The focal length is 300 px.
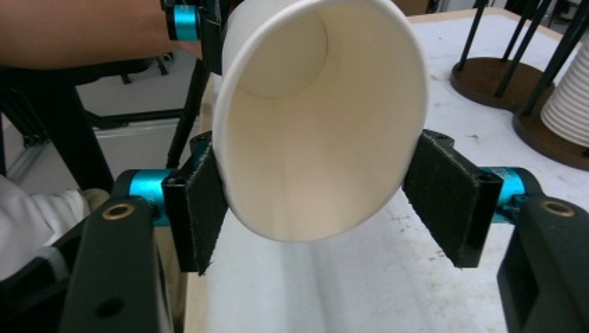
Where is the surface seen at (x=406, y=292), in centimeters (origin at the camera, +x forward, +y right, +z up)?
(19.1, 7.1, -8.0)

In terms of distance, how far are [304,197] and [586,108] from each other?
274 mm

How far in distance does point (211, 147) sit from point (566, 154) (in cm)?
30.8

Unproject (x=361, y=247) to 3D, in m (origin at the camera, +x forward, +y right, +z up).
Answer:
(0.215, 0.048, -0.058)

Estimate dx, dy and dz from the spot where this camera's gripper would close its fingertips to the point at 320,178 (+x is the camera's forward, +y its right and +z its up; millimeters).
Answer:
(22, 3, 1)

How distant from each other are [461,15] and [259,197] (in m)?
0.60

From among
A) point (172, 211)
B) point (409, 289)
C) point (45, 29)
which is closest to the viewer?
point (172, 211)

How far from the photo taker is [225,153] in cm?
8.8

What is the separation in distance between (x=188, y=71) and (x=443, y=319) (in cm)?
202.9

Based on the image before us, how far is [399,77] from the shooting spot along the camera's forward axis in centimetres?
9.8

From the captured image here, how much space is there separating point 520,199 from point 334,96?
0.09m

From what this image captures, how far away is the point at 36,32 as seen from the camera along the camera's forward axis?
0.29 m

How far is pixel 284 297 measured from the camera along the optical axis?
19.3 centimetres

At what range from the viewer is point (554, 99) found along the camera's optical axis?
0.28 m

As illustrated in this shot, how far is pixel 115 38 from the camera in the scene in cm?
30.8

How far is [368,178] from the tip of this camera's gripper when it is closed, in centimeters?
2.3

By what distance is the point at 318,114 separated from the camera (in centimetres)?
15.9

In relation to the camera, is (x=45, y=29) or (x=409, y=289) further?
(x=45, y=29)

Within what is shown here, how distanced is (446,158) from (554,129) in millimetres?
273

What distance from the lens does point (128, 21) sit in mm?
300

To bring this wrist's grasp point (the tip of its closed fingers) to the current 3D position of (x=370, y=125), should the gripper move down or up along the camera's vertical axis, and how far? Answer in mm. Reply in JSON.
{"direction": "up", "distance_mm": 23}

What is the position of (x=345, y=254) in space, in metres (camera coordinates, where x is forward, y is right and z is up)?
(0.212, 0.036, -0.062)

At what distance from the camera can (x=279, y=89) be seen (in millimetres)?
171

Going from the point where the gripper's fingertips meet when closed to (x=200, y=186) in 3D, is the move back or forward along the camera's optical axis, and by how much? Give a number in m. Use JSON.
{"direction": "back", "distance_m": 0.032}

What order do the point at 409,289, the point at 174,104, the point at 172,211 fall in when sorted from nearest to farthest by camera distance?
the point at 172,211 < the point at 409,289 < the point at 174,104

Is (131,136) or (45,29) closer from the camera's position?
(45,29)

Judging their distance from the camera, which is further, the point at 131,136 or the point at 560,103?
the point at 131,136
